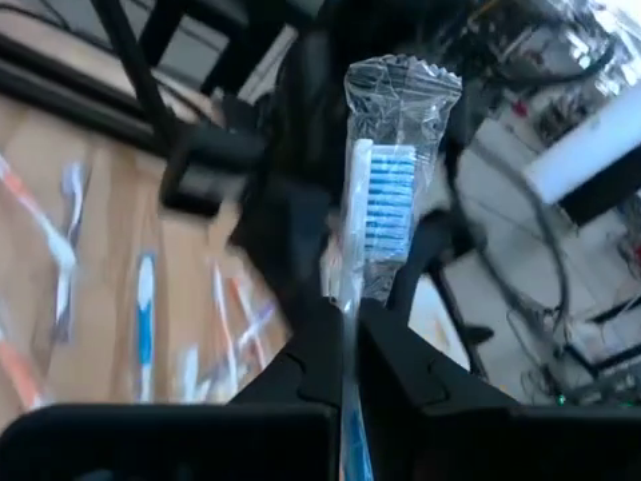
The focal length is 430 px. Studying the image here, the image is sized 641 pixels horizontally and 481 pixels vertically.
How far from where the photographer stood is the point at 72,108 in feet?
1.481

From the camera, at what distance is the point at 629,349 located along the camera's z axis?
3016mm

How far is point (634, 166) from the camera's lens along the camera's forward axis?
17.119ft

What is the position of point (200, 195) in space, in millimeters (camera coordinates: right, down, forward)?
(-56, -21, 201)

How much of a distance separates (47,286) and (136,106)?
26.8cm

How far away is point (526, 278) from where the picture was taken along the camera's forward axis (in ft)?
13.165

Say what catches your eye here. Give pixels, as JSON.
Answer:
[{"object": "blue-bristled toothbrush", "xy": [377, 175]}]

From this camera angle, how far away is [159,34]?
123.5 centimetres

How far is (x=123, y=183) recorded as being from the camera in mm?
453

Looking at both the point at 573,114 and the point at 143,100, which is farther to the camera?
the point at 573,114

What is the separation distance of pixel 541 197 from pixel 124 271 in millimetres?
6453

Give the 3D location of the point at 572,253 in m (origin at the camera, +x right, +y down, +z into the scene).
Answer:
(2.989, 0.152, 5.223)

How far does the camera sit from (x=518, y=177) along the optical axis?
19.442 ft

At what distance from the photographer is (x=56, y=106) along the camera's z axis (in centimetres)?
44.3

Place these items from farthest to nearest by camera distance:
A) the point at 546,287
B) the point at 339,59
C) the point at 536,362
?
the point at 546,287 > the point at 536,362 > the point at 339,59

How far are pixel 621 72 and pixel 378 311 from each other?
610.1cm

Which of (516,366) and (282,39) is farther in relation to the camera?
(516,366)

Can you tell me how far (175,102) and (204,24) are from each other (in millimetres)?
265
